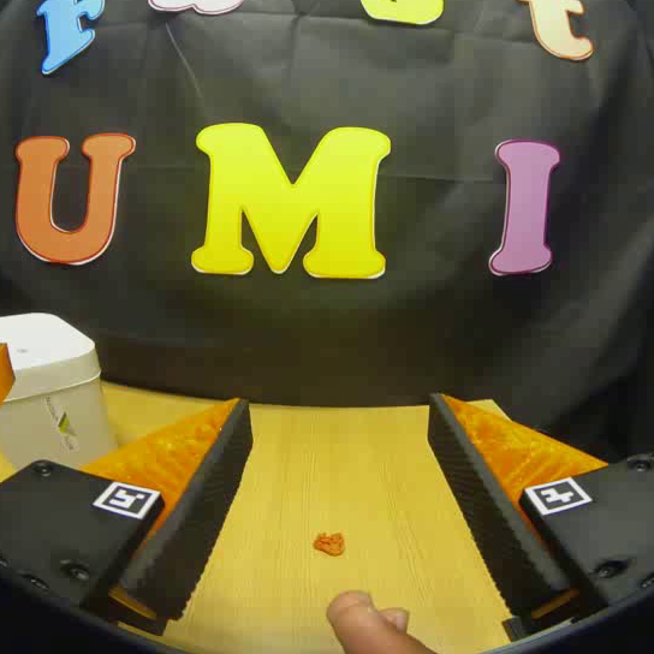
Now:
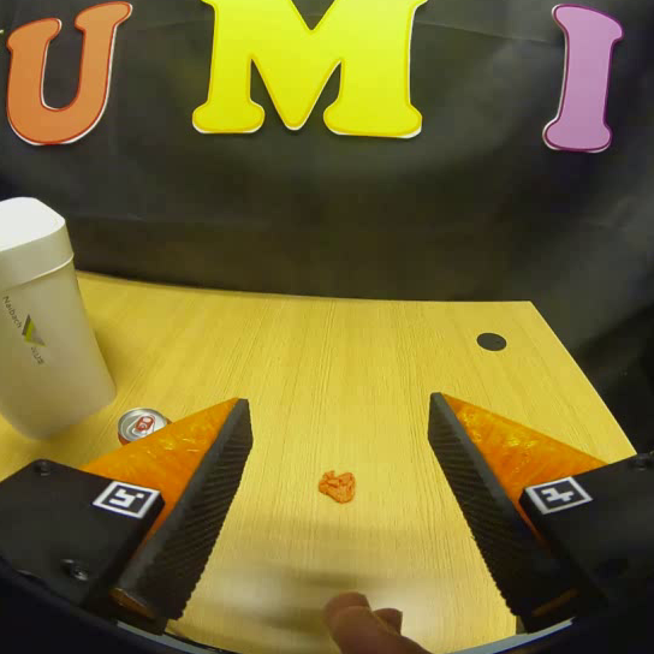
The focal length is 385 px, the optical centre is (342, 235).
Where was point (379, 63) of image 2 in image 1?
[348, 215]
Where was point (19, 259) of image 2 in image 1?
[62, 374]
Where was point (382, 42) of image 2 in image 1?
[351, 196]
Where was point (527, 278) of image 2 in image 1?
[486, 382]
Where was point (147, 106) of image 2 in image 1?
[150, 241]
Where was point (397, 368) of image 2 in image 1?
[373, 464]
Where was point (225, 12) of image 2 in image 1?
[219, 163]
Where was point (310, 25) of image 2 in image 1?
[292, 180]
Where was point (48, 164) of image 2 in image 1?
[58, 279]
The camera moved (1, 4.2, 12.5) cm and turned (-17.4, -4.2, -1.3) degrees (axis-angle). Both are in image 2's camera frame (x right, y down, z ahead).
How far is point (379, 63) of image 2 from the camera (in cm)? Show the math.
Match in image 1: (348, 215)
Lens distortion: too large to triangulate
Estimated depth ~ 52.5 cm
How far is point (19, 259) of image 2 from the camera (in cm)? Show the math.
Match in image 1: (62, 374)
Lens distortion: too large to triangulate
Estimated depth ~ 28.5 cm
